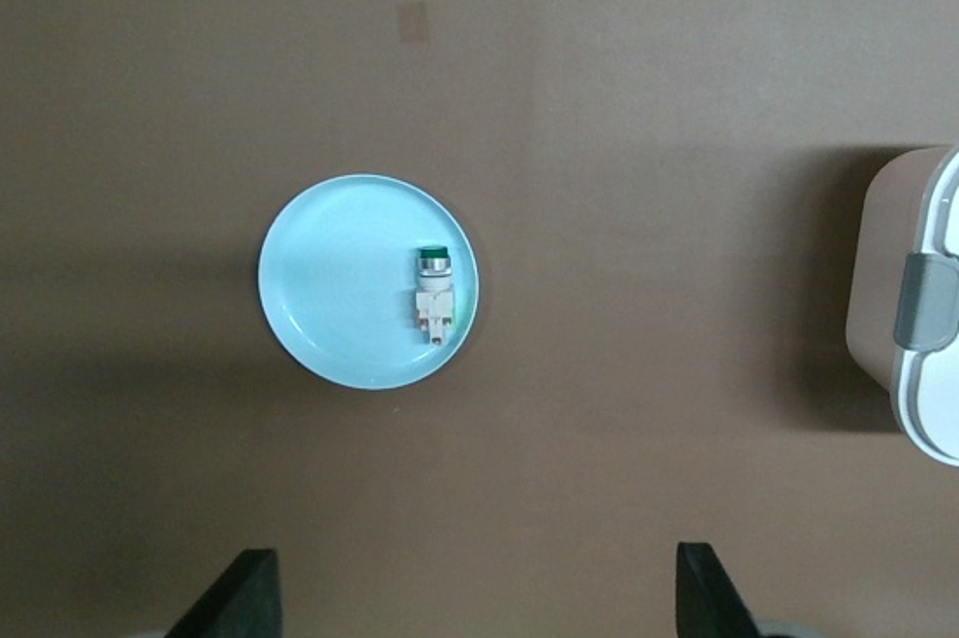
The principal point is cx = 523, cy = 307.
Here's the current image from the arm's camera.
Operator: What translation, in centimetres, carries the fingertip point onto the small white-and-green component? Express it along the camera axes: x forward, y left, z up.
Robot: (38.7, 6.2, 6.8)
